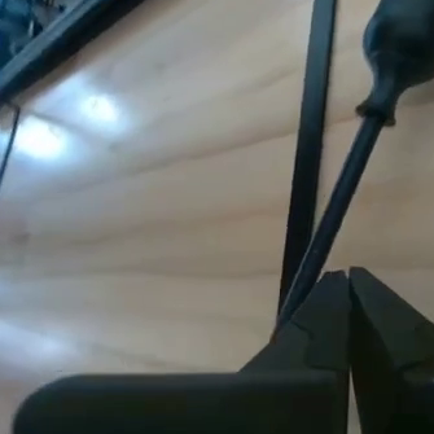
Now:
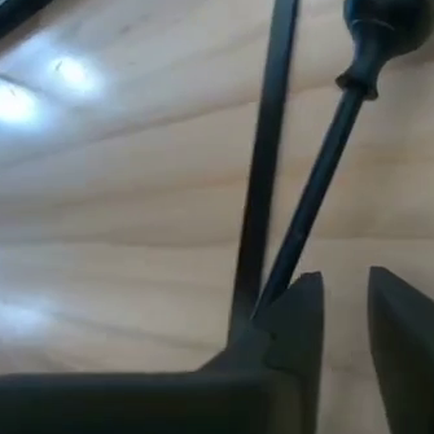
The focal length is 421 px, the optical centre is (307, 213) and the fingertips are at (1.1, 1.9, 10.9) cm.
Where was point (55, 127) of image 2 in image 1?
[91, 163]
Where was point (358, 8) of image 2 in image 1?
[378, 41]
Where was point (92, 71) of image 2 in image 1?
[128, 109]
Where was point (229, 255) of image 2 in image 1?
[271, 288]
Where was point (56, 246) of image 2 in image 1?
[92, 278]
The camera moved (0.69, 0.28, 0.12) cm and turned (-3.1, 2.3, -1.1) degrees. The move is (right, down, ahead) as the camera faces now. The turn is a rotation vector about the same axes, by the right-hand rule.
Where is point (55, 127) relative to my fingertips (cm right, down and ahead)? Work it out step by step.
Same point in image 1: (91, 163)
Lens distortion: small, but the point shifts too little to triangulate reliably
Depth ≈ 23.1 cm
Right of the camera ≈ -14.0 cm
Down from the camera ≈ -4.8 cm
From the fingertips = (right, down, depth) - fingertips = (-14.0, -4.8, 23.1) - (1.1, 1.9, 10.9) = (-15.1, -6.7, 12.2) cm
Between the fingers? no
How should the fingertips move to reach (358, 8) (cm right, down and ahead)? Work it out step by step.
Same point in image 1: (378, 41)
Lens distortion: small
With the camera's turn undone = (378, 41) rotated by (3.1, -2.3, 1.1) degrees = (366, 16)
Parallax in x = 366 - 358 = 8 px, too small to triangulate
Depth ≈ 9.7 cm
Right of the camera = (x - centre x) · depth / focal length = (358 - 307) · 9.7 / 421 = 1.2 cm
Down from the camera = (y - centre y) · depth / focal length = (8 - 213) · 9.7 / 421 = -4.7 cm
From the fingertips = (right, down, depth) - fingertips = (1.2, -4.7, 9.7) - (1.1, 1.9, 10.9) = (0.1, -6.6, -1.2) cm
Between the fingers? no
